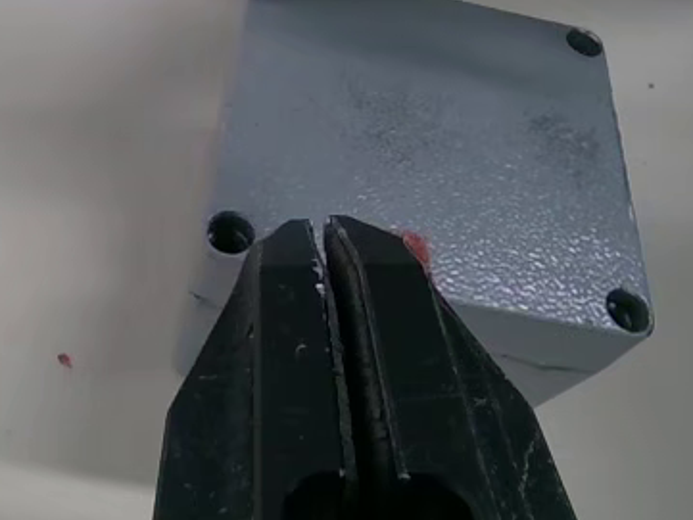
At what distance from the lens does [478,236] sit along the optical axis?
127mm

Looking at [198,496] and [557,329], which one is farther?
[557,329]

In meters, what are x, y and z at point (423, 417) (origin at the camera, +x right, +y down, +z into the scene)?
(0.006, 0.013, 0.064)

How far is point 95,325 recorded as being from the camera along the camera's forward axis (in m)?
0.16

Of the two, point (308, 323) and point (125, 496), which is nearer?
point (308, 323)

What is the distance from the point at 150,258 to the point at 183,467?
11.7 cm

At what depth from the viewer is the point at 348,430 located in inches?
2.59

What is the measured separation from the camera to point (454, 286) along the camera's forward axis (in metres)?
0.12

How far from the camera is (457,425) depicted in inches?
2.51

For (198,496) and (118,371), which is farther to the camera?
(118,371)

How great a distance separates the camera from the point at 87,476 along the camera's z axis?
0.479 ft

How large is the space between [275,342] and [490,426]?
20mm

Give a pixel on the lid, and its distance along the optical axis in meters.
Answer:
(440, 156), 0.134 meters

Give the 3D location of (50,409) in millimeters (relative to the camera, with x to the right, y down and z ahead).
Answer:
(-60, 30, 150)

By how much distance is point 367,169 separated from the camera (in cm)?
12.8

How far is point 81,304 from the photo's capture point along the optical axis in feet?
0.53
